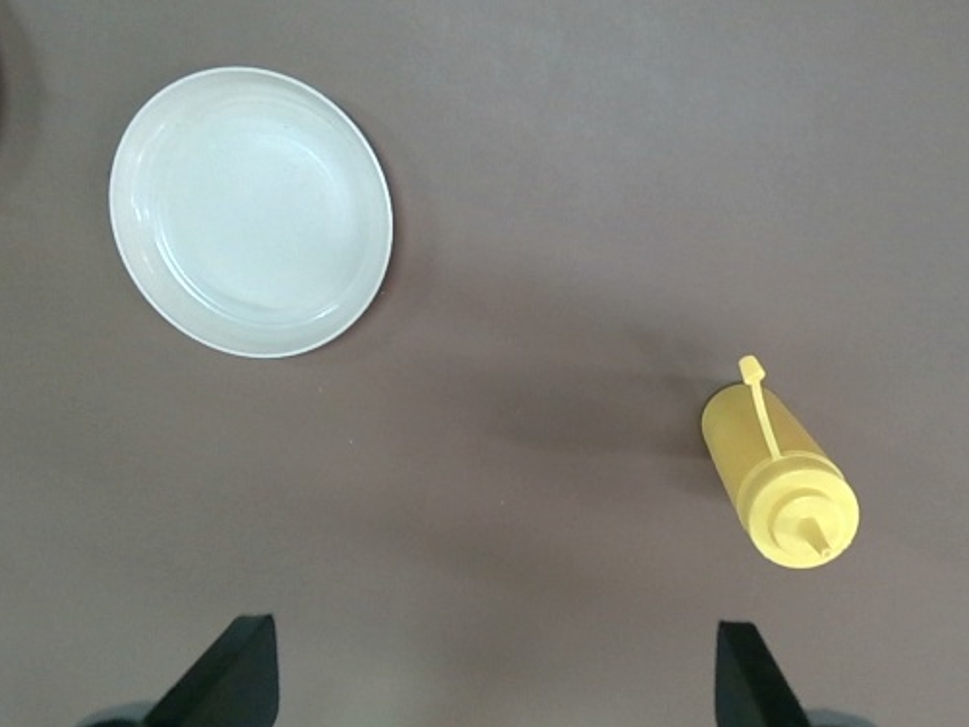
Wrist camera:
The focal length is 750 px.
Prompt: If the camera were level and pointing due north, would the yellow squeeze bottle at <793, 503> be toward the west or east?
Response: East

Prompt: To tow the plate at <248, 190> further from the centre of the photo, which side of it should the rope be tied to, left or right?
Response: Left

